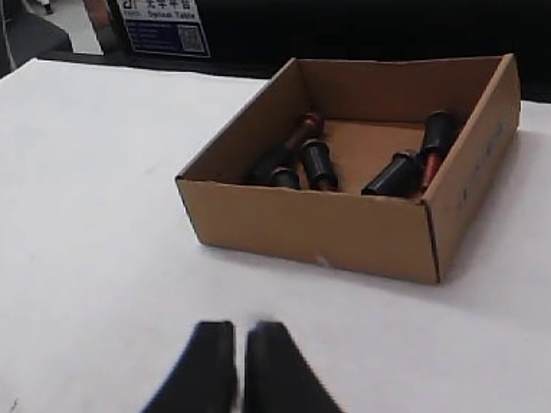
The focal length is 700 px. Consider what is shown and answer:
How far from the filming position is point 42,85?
0.706 meters

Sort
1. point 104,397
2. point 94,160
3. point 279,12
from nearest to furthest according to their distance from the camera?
point 104,397, point 94,160, point 279,12

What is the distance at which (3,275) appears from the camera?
1.469 ft

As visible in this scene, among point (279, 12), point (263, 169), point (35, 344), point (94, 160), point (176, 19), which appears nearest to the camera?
point (35, 344)

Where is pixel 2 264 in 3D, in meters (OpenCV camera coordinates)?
(-0.181, 0.038, 0.459)

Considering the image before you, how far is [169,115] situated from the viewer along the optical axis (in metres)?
0.579

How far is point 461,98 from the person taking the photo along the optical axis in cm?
44.5

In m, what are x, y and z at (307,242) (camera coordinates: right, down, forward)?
(0.017, 0.019, 0.379)

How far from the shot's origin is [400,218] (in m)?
0.337

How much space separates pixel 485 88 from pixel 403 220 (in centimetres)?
14.1

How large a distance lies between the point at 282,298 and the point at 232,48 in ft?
1.246

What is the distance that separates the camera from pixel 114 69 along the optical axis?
2.273 feet

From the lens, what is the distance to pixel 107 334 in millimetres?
380

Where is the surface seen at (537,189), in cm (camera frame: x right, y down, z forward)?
(14.3, -1.0, 39.8)

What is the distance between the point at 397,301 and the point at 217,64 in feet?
1.326

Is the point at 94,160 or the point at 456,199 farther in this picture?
the point at 94,160

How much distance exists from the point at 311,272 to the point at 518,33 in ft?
0.839

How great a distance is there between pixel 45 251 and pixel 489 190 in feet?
0.919

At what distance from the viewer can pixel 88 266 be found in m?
0.434

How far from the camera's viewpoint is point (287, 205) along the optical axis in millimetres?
368

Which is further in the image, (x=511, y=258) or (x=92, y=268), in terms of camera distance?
(x=92, y=268)

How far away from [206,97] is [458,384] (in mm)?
358

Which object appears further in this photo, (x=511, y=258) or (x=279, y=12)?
(x=279, y=12)
